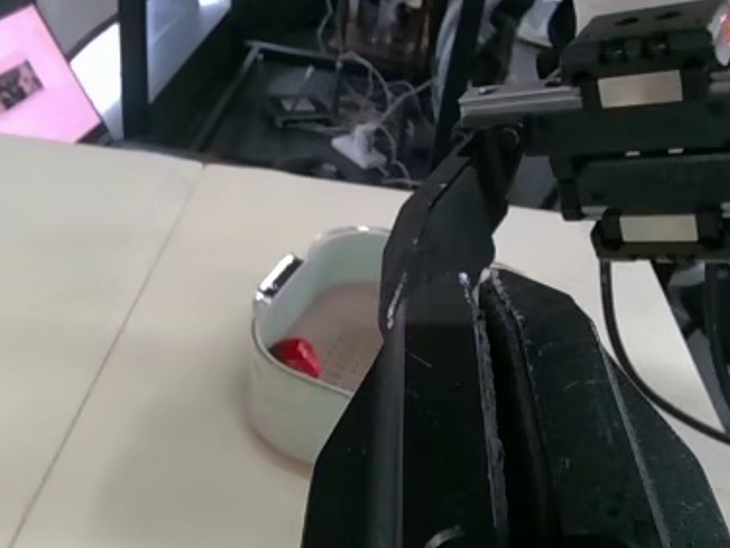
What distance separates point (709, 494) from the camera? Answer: about 6.3 cm
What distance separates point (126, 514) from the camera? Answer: about 38.1 cm
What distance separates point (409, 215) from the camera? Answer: about 16.9 cm
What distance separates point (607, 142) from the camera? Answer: about 17.4 cm
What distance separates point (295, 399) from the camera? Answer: about 37.5 cm
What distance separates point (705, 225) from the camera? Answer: about 17.5 cm
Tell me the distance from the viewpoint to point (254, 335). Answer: about 38.5 cm
